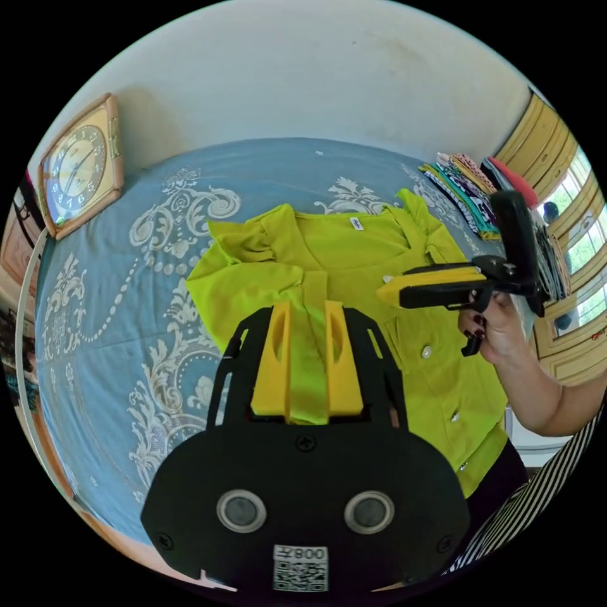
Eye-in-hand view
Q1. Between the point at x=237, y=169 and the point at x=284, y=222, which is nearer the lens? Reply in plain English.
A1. Comparing the point at x=284, y=222 with the point at x=237, y=169, the nearer to the camera is the point at x=284, y=222.

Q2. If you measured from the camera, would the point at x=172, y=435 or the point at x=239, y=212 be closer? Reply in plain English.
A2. Of the point at x=172, y=435 and the point at x=239, y=212, the camera is closer to the point at x=172, y=435.

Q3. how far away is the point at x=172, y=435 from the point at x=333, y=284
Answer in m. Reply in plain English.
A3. A straight line from the point at x=333, y=284 to the point at x=172, y=435 would be 0.308 m long.

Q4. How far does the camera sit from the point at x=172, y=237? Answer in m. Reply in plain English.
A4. The point at x=172, y=237 appears at a camera distance of 0.243 m.

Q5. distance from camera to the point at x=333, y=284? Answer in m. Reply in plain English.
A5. Relative to the camera, the point at x=333, y=284 sits at a depth of 0.254 m.

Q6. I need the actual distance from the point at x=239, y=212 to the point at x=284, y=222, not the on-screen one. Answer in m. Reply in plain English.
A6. The real-world distance between the point at x=239, y=212 and the point at x=284, y=222 is approximately 0.100 m.

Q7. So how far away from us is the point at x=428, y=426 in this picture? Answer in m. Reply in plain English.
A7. Looking through the camera, the point at x=428, y=426 is about 0.190 m away.

